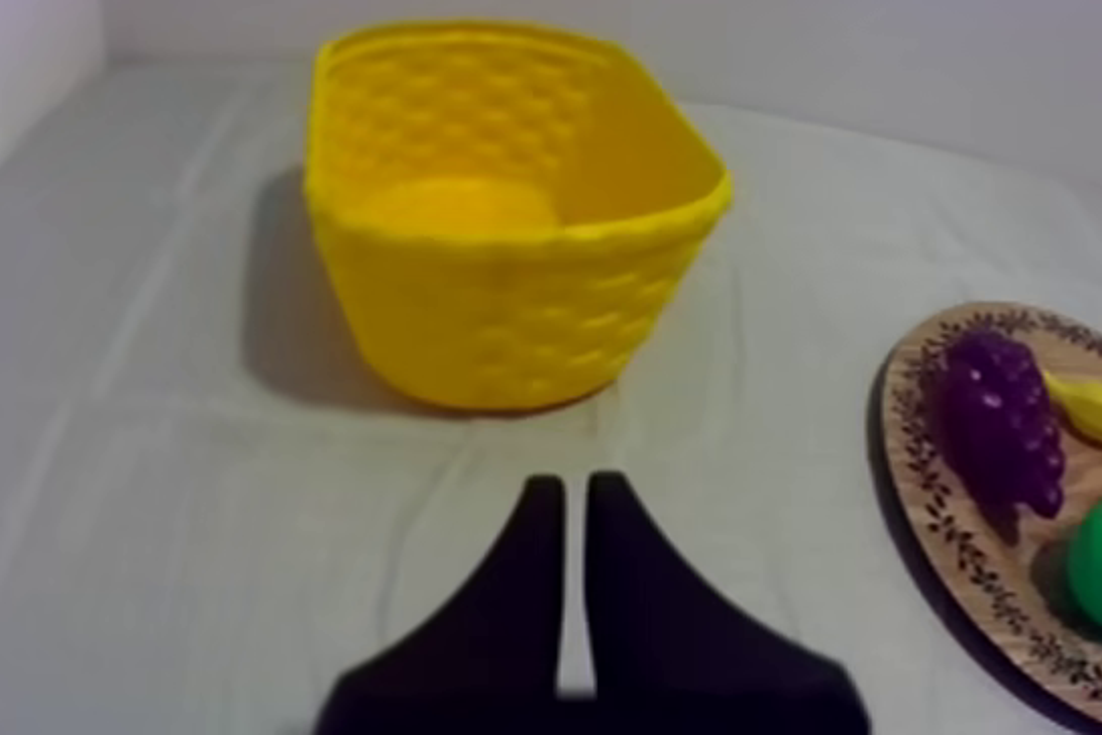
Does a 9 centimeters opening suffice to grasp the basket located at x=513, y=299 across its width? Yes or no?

No

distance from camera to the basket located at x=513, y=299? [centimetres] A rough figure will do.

32 centimeters

